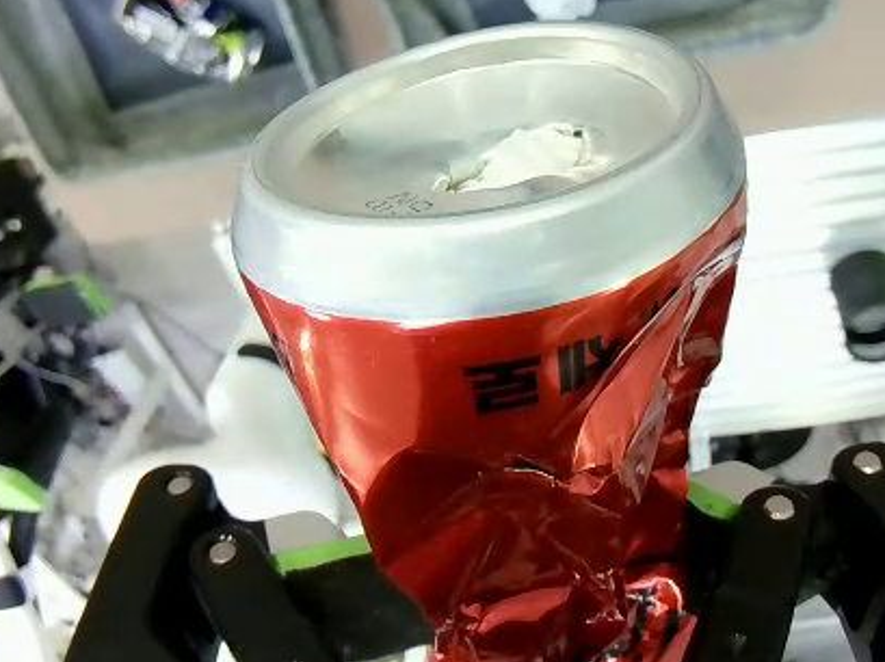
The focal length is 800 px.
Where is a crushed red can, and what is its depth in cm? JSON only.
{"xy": [492, 226], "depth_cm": 7.6}
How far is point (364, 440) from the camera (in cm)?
8.7
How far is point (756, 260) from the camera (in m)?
0.84
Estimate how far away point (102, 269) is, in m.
2.06
